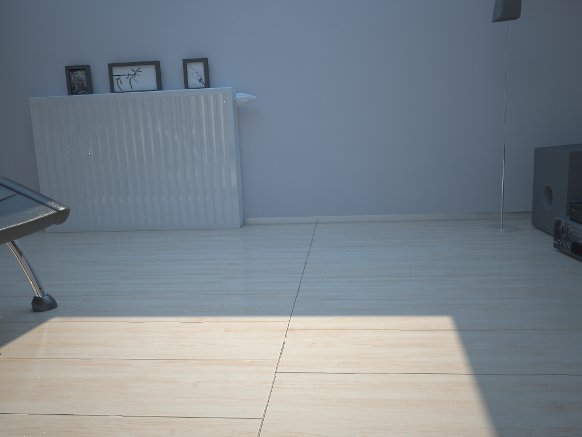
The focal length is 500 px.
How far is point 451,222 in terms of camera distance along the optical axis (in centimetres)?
285

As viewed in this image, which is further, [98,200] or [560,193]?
[98,200]

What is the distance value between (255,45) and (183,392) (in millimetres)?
2236

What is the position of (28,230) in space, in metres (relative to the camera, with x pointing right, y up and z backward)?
(-0.69, -0.03, -1.33)

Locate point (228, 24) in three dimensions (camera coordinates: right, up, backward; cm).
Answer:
(-36, 110, -285)

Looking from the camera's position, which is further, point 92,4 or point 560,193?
point 92,4

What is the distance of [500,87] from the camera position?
2.77 m

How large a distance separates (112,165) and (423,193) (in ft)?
5.94

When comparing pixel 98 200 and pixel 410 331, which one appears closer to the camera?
pixel 410 331

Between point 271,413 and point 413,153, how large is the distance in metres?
2.16

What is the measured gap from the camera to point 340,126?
2.89 metres

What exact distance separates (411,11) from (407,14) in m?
0.03

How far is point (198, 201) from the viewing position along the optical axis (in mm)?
2920

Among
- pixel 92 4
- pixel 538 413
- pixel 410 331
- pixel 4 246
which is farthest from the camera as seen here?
pixel 92 4

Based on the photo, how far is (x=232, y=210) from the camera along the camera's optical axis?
291 centimetres

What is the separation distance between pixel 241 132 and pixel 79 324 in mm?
1697

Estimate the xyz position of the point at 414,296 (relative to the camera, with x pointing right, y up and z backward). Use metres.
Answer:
(0.40, -0.25, -1.63)

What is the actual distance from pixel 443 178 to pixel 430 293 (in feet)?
4.54

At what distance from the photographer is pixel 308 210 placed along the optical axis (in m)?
2.99

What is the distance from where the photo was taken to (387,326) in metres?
1.39

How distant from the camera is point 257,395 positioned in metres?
1.06

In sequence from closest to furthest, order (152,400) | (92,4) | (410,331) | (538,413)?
(538,413)
(152,400)
(410,331)
(92,4)

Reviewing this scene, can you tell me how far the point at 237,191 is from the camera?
289 centimetres
